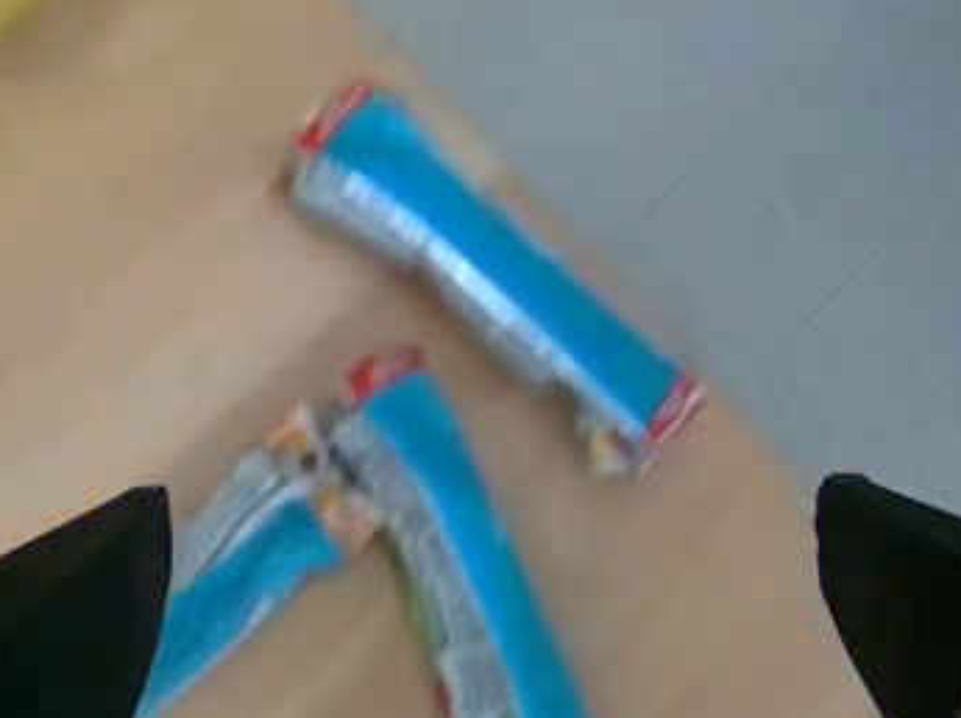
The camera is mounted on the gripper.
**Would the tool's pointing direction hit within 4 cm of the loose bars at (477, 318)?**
yes

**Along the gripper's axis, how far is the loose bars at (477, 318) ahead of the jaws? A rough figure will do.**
around 13 cm

